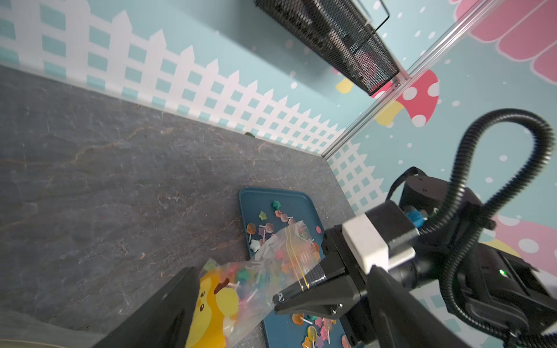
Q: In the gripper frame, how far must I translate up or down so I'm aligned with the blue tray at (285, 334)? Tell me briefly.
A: Move the gripper 12.7 in down.
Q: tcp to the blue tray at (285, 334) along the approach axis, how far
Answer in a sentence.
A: Counting only the direction the gripper points, the blue tray at (285, 334) is ahead of the jaw tips by 5.0 in.
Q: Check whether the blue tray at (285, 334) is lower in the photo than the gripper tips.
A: Yes.
